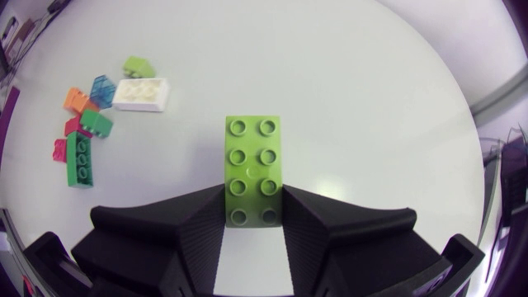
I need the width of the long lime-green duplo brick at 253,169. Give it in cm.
Roughly 3.1 centimetres

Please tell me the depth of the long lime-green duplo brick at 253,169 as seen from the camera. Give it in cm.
Roughly 10.0 centimetres

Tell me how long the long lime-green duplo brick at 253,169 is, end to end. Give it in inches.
Roughly 2.5 inches

